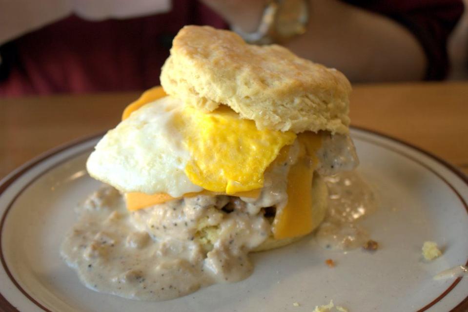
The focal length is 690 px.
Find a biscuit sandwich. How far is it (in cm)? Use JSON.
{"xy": [229, 147], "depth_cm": 30.4}
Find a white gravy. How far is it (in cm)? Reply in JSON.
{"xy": [200, 233], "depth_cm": 32.9}
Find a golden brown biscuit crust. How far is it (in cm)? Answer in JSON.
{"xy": [256, 81], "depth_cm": 30.0}
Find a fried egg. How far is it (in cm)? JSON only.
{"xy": [186, 150], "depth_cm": 30.8}
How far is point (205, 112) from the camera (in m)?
0.311
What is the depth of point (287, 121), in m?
0.304
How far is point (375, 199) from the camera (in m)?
0.372
